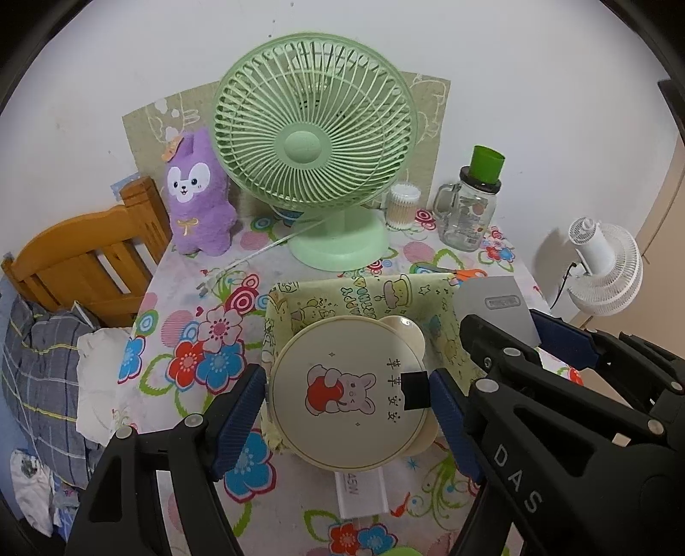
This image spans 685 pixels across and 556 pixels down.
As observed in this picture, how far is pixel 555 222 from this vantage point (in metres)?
0.575

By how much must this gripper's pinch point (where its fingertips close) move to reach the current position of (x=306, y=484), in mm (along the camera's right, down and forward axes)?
(-40, 156, 90)

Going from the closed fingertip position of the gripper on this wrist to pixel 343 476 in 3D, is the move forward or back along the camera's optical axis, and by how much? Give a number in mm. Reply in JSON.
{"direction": "forward", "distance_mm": 77}

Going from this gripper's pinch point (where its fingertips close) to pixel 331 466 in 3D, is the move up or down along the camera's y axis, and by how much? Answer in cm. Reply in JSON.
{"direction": "down", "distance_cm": 3.9}

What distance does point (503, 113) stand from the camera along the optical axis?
1.143ft

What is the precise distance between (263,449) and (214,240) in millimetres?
336

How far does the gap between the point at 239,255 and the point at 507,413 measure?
1.464 feet

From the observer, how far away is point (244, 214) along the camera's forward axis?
0.491 metres

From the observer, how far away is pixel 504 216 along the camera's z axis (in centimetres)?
56.0

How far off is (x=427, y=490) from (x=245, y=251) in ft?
1.449

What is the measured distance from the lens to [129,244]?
0.467 meters

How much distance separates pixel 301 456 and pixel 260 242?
0.407 meters

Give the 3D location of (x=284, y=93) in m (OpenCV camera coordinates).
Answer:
(-0.051, -0.171, 0.165)

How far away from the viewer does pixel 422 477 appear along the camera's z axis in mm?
223

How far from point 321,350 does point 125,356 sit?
377 millimetres

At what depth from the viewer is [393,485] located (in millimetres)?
219

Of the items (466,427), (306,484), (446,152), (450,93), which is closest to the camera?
(466,427)

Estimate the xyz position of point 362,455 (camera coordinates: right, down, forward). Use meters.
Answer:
(0.008, 0.069, 0.101)

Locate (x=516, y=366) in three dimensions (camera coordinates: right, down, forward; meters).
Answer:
(0.056, 0.022, 0.071)

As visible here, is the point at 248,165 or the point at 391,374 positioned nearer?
the point at 391,374

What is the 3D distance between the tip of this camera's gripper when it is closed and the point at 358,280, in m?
0.142

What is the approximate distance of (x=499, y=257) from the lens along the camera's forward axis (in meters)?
0.436

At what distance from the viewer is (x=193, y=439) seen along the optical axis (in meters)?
0.063

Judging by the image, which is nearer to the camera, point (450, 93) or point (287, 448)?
point (287, 448)

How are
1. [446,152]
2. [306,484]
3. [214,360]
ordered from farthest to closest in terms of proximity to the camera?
[446,152] > [214,360] > [306,484]

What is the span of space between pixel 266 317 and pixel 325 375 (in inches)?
5.19

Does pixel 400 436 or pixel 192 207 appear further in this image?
pixel 192 207
